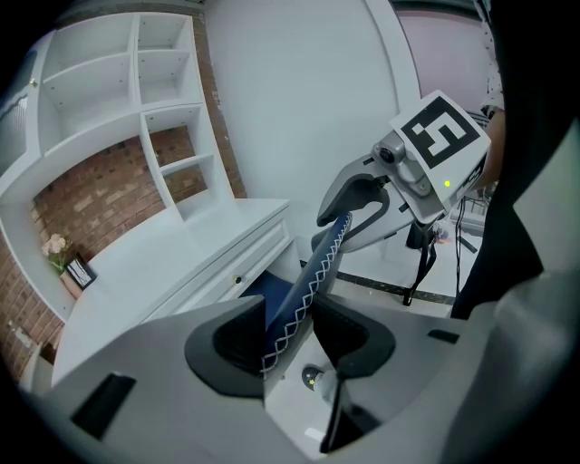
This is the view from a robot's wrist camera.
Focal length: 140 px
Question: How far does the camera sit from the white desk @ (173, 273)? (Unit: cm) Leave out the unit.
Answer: 25.1

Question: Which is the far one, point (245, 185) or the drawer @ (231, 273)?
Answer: point (245, 185)

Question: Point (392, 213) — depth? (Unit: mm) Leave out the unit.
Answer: 120

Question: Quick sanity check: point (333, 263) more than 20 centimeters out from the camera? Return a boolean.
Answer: false

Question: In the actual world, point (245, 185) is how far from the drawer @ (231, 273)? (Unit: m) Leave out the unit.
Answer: 0.913

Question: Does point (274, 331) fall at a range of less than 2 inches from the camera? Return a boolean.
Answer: false

